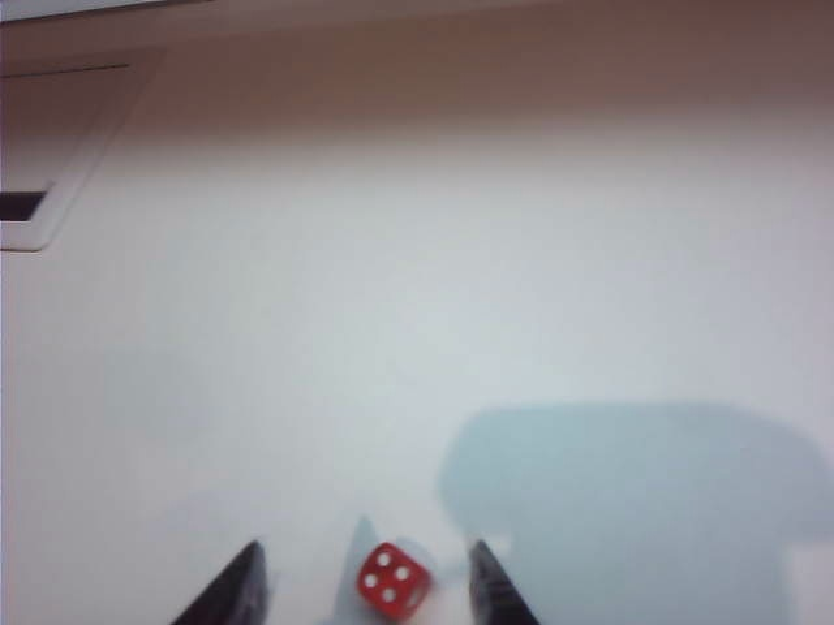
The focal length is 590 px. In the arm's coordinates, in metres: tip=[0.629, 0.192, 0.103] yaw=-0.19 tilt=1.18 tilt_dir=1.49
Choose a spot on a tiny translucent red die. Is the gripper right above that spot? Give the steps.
Tiny translucent red die: pixel (391, 581)
Spot straight below the gripper: (428, 588)
Offset right in the picture ≈ -0.008 m
Offset up in the picture ≈ 0.001 m
Picture right, in the arm's axes = (cos(yaw), sin(yaw)) = (cos(-0.19), sin(-0.19)) = (0.982, -0.189)
Picture up, in the arm's axes = (-sin(yaw), cos(yaw)) = (0.189, 0.982)
Move = offset right × picture right + offset up × picture up = -0.008 × (0.982, -0.189) + 0.001 × (0.189, 0.982) = (-0.008, 0.002) m
Target = tip + move = (0.629, 0.192) + (-0.008, 0.002) = (0.621, 0.194) m
Length of the move = √((-0.008)² + 0.002²) = 0.008 m
Lined up (within 0.02 m)? 0.008 < 0.02, so yes
